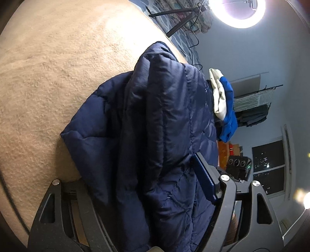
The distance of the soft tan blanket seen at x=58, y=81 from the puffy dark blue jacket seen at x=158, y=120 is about 4 in.
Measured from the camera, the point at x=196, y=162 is 4 in away.
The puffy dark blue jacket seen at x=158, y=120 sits 3 in from the camera.
